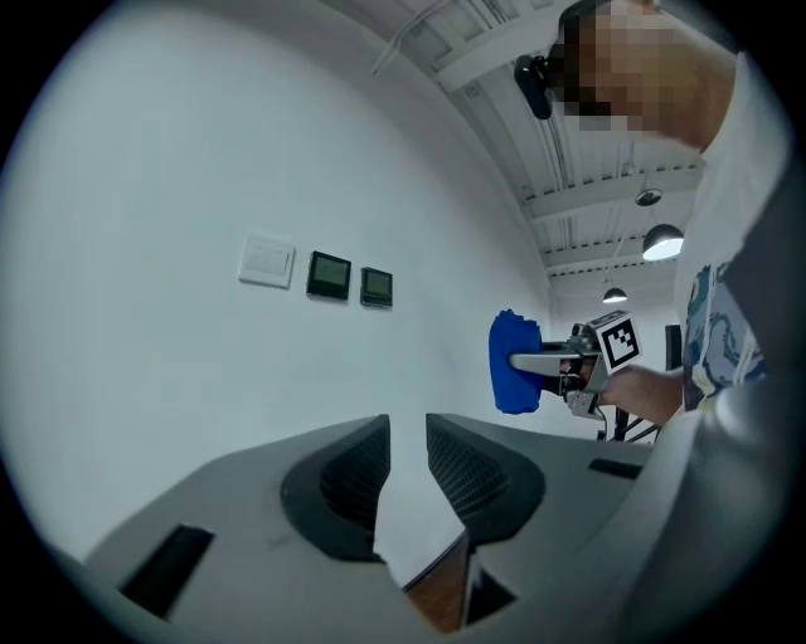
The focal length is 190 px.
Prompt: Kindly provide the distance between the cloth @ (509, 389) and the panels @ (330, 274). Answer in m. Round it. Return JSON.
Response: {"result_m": 0.39}

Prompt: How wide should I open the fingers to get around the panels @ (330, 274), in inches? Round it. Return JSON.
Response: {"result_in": 3}

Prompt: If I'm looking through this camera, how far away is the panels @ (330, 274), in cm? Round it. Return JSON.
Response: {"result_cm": 38}

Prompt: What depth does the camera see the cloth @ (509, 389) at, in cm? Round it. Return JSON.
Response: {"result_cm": 25}

